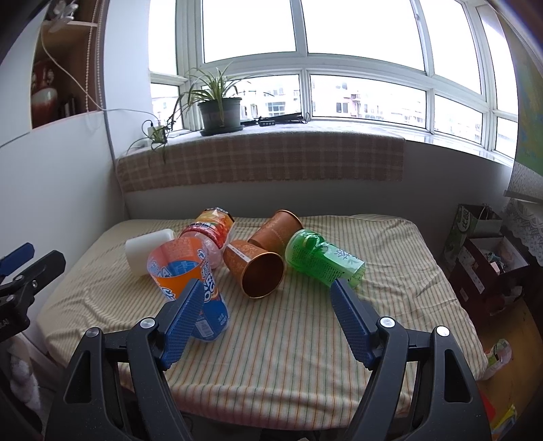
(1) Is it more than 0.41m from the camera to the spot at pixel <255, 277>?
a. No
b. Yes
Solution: a.
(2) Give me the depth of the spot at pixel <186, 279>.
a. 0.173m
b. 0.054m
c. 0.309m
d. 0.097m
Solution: a.
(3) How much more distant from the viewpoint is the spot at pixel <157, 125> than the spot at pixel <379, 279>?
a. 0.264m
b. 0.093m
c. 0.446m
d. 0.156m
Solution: c.
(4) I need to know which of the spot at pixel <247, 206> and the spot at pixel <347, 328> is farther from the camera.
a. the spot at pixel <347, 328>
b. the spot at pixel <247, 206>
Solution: b.
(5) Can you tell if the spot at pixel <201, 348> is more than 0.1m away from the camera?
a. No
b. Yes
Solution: b.
